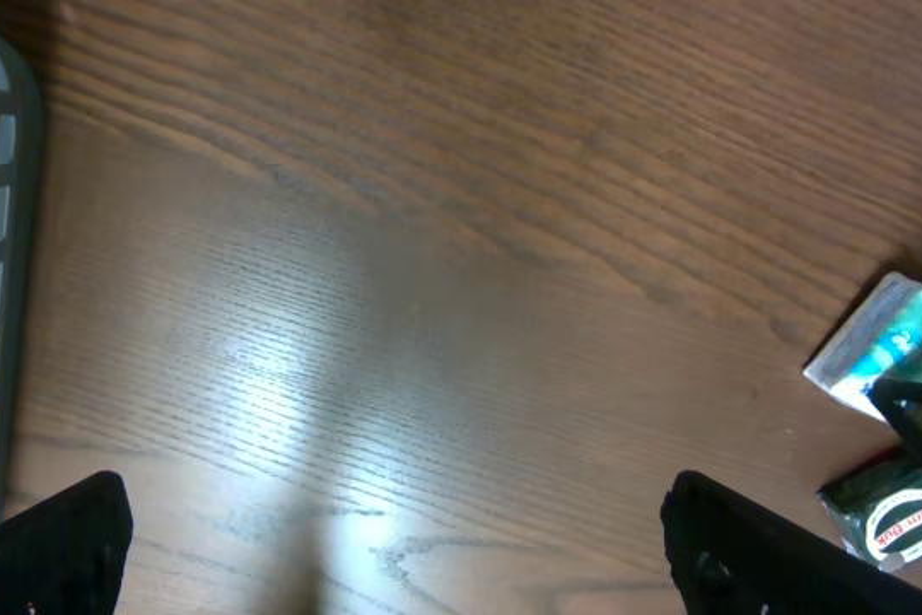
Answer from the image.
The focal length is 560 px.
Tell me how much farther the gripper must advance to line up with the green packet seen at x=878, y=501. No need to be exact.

The green packet seen at x=878, y=501 is 18 centimeters ahead.

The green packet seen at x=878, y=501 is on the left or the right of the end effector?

Right, as far as I can tell.

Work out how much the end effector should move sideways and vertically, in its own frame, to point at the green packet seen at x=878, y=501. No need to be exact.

The gripper should go 30 centimeters right and 19 centimeters down.

